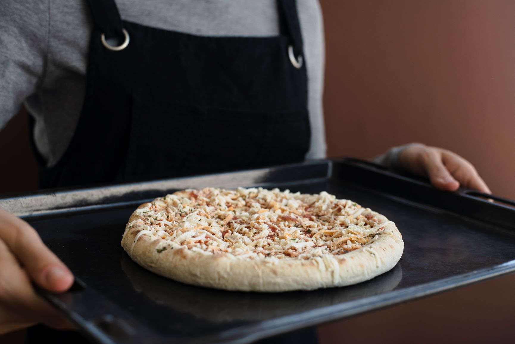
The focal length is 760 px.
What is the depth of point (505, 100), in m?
1.055
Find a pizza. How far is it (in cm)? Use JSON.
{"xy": [261, 239], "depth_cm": 70.4}
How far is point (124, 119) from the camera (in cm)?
92.4
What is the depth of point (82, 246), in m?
0.732
